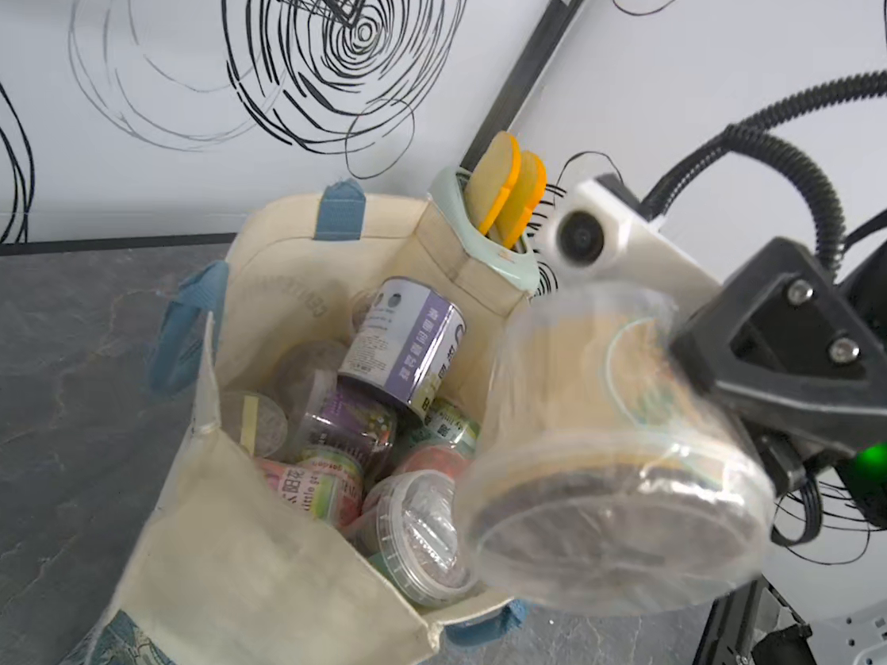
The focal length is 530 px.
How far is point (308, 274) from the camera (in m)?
0.40
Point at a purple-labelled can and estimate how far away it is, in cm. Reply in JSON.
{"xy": [405, 344], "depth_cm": 38.2}
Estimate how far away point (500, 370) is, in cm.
15.1
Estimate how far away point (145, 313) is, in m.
0.51
